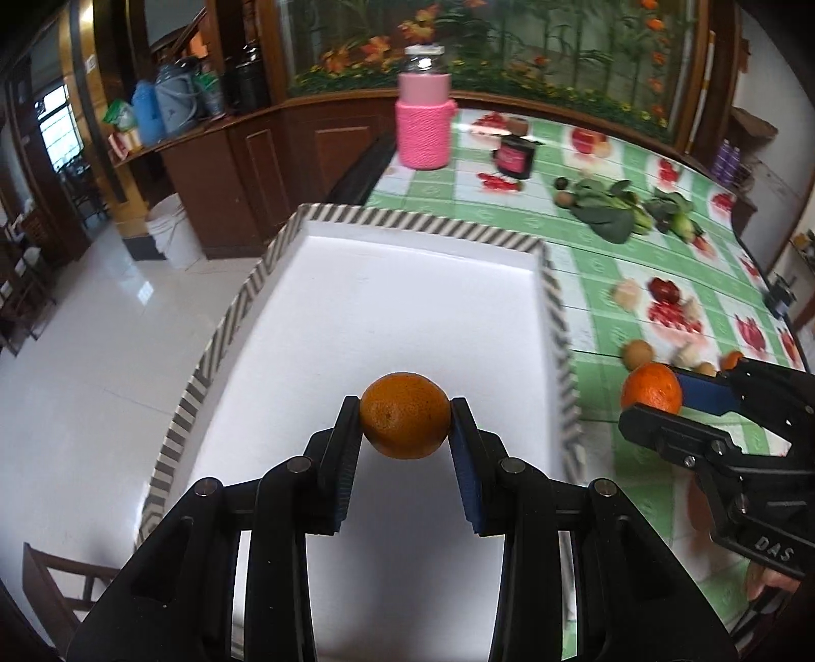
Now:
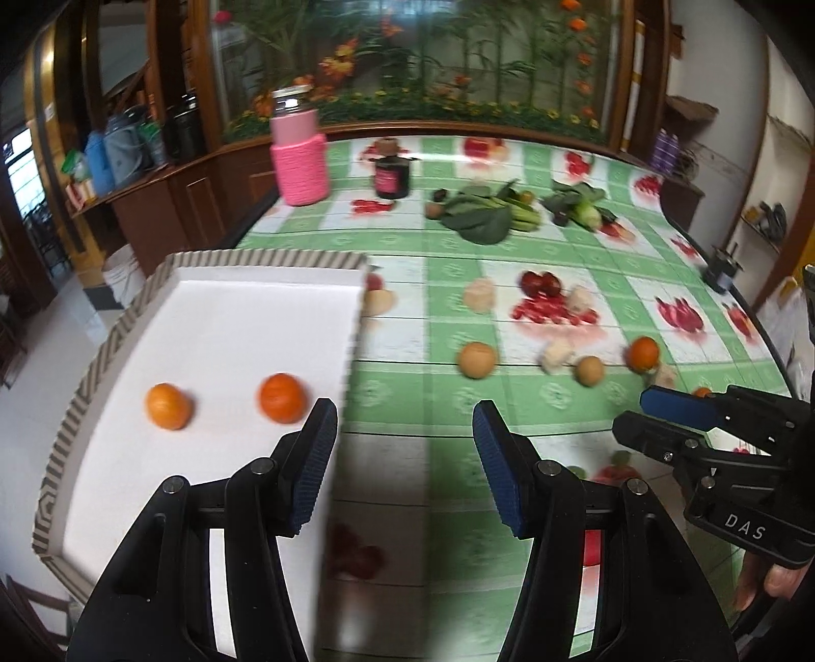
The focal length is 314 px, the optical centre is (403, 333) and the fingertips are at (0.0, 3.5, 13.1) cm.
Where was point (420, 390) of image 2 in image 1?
[599, 379]
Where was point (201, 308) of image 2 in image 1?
[340, 271]
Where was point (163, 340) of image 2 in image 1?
[304, 306]
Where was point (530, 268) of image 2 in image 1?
[653, 273]
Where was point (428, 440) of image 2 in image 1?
[611, 425]
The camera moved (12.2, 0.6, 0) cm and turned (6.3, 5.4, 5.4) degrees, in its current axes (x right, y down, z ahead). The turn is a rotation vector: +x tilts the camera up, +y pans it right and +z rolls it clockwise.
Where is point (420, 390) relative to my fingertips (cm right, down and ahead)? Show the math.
In image 1: (599, 379)
Lens distortion: too large to triangulate
Depth by eye: about 21.6 cm
Right of the camera = (x - centre x) * depth / focal length = (420 - 403) * 21.6 / 314 = 1.2 cm
Down from the camera = (y - centre y) * depth / focal length = (390 - 333) * 21.6 / 314 = 3.9 cm
Offset = (right, down, depth) - fingertips = (1.2, 3.9, 21.6) - (0.0, 3.5, 13.1) = (1.2, 0.4, 8.5) cm
Between the fingers? no
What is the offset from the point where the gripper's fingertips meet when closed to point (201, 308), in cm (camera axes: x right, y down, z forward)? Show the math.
In image 1: (340, 271)
Lens distortion: too large to triangulate
Depth by eye: about 25.7 cm
Right of the camera: about -19.5 cm
Down from the camera: about -2.3 cm
Offset = (right, down, depth) - fingertips = (-19.5, -2.3, 25.7) - (0.0, 3.5, 13.1) = (-19.5, -5.8, 12.6) cm
Between the fingers? no
